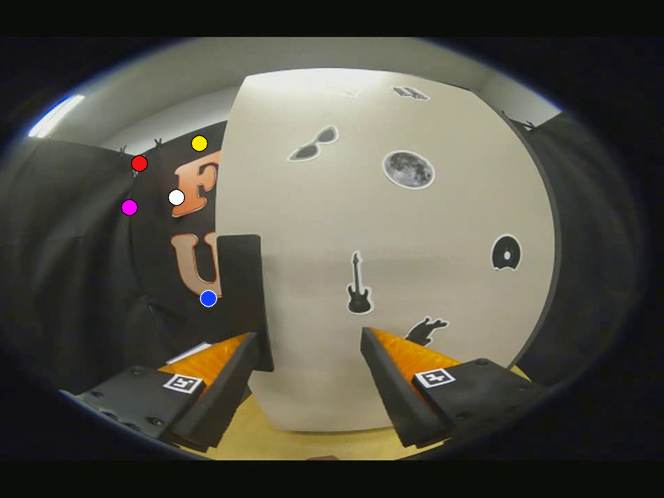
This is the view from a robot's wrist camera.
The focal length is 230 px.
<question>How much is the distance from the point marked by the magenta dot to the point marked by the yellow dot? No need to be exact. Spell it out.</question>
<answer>Fifty-eight centimetres</answer>
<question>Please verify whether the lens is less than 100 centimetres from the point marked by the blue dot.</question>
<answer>Yes</answer>
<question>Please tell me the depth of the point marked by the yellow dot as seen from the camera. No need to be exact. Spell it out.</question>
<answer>Ninety-one centimetres</answer>
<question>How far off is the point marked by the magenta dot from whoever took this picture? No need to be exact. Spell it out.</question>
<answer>Eighty-seven centimetres</answer>
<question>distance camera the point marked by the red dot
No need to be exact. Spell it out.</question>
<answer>Ninety-three centimetres</answer>
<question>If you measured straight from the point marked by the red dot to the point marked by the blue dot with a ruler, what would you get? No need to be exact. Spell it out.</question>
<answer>One hundred twelve centimetres</answer>
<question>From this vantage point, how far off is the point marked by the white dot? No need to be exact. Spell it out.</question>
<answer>Eighty-nine centimetres</answer>
